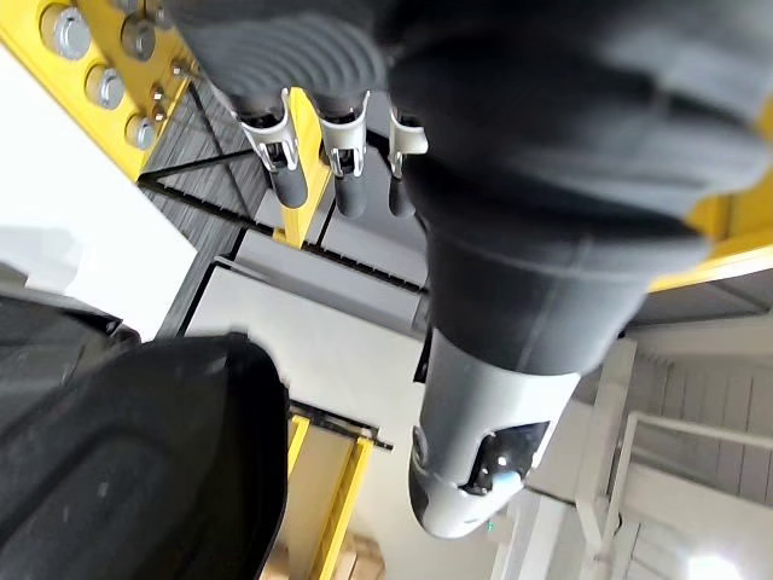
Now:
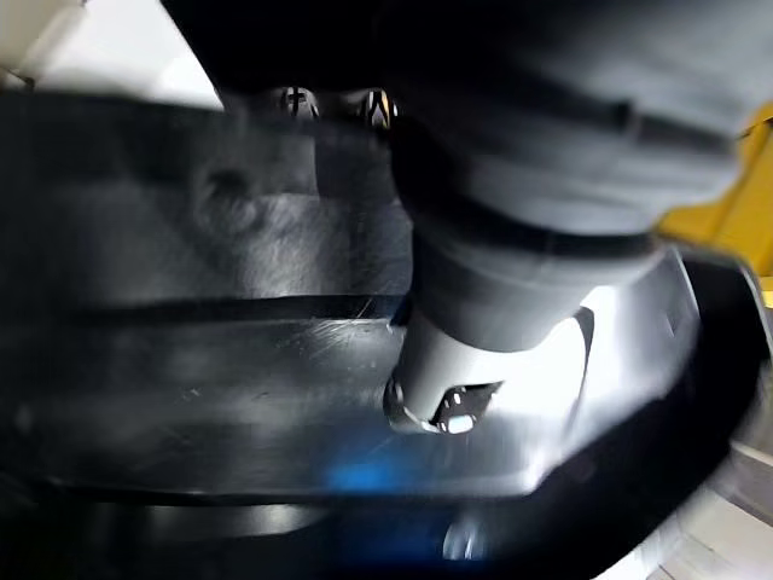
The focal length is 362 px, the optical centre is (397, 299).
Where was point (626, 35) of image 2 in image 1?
moved
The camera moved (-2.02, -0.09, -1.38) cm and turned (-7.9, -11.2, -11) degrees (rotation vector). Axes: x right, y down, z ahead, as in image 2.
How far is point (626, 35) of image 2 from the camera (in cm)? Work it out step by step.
Same point in image 1: it moved, so can't triangulate
Estimated depth ~ 4.4 cm
